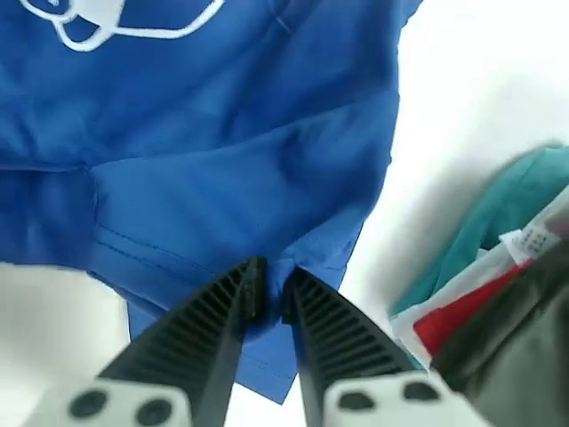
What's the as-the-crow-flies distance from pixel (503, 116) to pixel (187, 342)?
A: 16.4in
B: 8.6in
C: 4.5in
B
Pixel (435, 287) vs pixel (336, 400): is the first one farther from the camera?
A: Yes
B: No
A
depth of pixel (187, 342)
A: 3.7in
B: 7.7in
A
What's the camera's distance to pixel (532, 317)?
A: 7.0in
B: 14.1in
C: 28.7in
A
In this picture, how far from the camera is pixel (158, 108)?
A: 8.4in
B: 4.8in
A
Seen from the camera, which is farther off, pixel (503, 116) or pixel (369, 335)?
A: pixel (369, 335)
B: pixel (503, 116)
B
